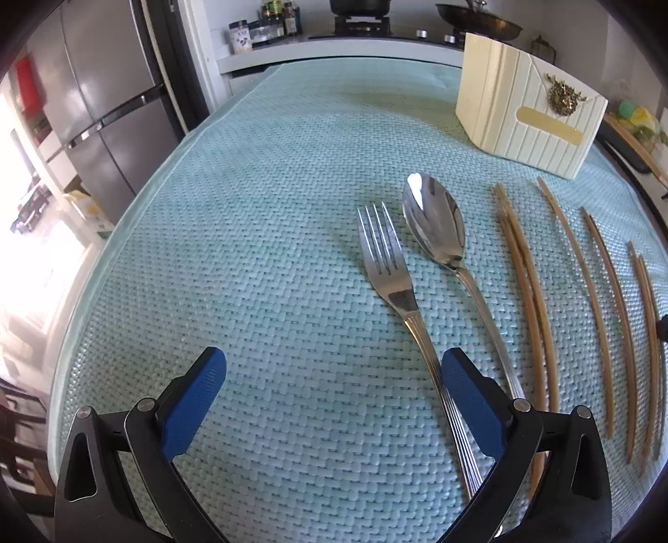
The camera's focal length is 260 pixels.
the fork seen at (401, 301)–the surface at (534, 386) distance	10 cm
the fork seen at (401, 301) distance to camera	13 cm
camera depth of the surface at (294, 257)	16 cm
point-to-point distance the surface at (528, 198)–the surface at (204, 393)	27 cm
